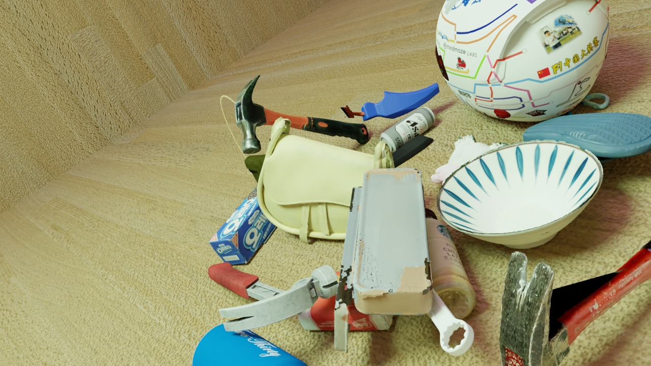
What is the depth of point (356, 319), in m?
0.55
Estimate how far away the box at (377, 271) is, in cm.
52.2
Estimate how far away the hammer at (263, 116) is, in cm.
85.9
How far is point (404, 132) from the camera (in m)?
0.86
